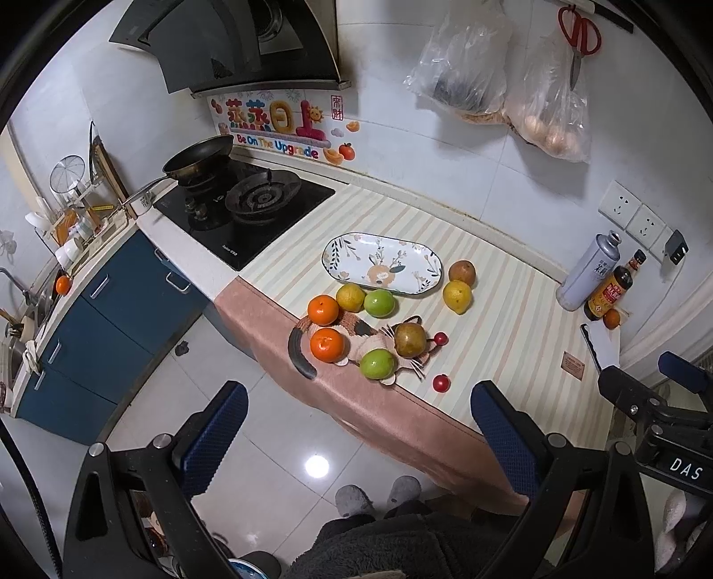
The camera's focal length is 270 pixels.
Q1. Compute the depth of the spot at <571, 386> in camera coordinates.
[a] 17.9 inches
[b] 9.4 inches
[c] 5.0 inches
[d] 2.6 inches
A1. [a] 17.9 inches

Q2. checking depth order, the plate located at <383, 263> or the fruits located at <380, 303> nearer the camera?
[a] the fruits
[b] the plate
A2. [a] the fruits

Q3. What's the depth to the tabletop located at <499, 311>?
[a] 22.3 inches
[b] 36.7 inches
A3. [a] 22.3 inches

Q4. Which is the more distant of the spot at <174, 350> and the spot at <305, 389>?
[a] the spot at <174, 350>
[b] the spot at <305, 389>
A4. [a] the spot at <174, 350>

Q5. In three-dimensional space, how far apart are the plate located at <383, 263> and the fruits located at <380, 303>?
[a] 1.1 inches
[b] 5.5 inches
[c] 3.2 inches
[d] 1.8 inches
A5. [b] 5.5 inches

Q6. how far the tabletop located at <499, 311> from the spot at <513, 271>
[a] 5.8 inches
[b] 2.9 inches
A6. [a] 5.8 inches

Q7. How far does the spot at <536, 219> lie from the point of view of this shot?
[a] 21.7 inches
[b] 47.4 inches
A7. [a] 21.7 inches

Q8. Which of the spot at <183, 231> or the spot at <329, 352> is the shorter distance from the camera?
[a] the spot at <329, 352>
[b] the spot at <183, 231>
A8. [a] the spot at <329, 352>

